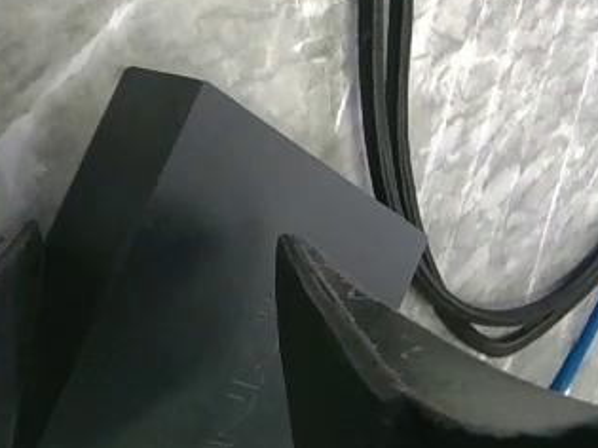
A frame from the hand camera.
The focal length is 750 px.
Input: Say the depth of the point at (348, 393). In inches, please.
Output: 3.5 inches
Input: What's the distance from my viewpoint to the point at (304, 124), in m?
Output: 0.202 meters
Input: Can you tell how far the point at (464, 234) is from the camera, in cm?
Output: 28.4 centimeters
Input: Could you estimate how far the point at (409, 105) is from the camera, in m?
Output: 0.237 meters
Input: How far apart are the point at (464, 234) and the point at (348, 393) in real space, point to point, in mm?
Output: 204 millimeters
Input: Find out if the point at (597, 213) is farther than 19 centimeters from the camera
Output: yes
